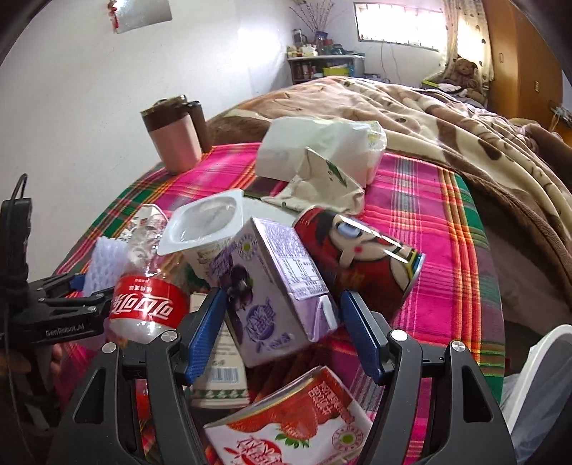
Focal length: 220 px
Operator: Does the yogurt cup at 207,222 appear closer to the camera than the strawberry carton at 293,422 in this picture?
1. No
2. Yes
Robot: 1
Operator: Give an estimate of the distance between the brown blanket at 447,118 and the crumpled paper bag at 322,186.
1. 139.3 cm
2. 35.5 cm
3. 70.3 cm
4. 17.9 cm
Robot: 3
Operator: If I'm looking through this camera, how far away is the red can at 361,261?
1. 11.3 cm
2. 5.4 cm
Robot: 1
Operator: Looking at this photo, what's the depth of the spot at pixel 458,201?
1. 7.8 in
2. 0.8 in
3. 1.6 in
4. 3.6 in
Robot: 1
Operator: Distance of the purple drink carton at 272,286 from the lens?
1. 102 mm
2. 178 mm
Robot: 1
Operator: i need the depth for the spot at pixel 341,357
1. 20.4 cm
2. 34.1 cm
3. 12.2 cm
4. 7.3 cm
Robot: 3
